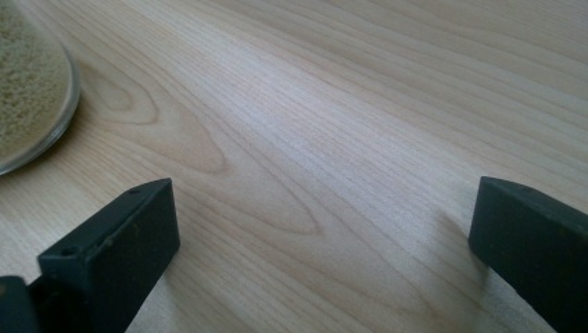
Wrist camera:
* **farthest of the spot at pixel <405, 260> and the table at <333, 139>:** table at <333, 139>
